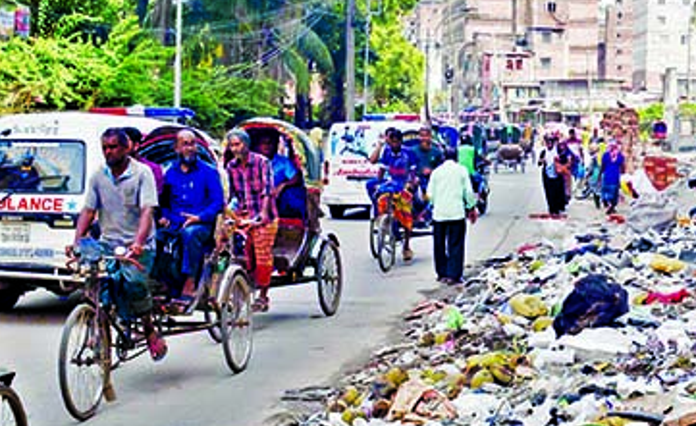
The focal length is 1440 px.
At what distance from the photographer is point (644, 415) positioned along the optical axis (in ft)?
27.0

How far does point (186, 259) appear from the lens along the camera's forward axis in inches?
440

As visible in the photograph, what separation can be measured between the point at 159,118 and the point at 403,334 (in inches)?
158

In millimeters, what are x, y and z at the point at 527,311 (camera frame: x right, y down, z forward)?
(1676, 919, 13370)

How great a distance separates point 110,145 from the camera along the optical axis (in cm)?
1003

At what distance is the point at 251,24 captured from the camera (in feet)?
161

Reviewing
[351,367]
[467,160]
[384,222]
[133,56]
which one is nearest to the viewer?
[351,367]

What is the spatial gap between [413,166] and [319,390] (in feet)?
29.9

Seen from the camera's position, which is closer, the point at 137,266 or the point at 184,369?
the point at 137,266

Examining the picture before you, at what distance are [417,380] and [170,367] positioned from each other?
268cm

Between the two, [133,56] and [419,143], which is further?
[133,56]

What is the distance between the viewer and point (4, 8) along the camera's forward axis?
3414 centimetres

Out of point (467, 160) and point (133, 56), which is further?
point (133, 56)

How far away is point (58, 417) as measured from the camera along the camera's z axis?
33.1ft

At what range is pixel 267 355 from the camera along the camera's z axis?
42.2ft

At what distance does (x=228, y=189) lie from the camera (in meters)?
13.3

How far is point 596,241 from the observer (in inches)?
773

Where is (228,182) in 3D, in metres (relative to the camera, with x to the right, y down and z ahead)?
(-1.11, -0.29, 13.53)

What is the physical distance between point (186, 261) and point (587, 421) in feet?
13.2

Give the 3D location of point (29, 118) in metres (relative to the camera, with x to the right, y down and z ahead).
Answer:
(-3.14, -0.94, 14.47)

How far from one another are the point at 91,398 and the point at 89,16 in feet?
95.0

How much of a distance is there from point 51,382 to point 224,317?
1419 mm

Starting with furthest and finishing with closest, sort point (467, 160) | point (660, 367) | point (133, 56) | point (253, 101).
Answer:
point (253, 101), point (133, 56), point (467, 160), point (660, 367)
